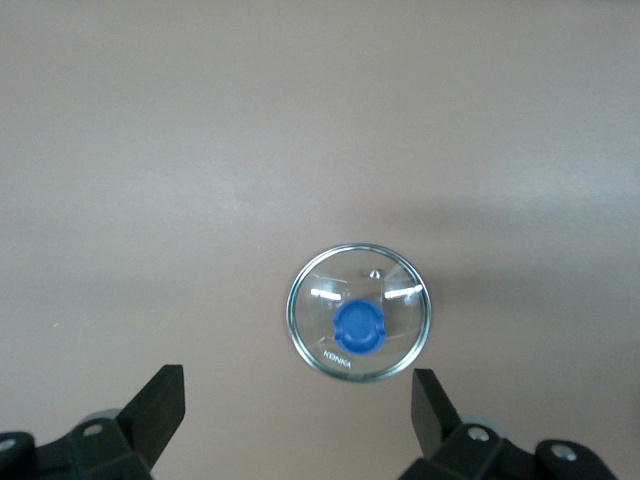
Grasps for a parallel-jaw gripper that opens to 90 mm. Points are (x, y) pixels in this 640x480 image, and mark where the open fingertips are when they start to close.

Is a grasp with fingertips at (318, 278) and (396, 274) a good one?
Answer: No

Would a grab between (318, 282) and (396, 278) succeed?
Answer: No

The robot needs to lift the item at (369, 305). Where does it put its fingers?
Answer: [[326, 322], [391, 316]]

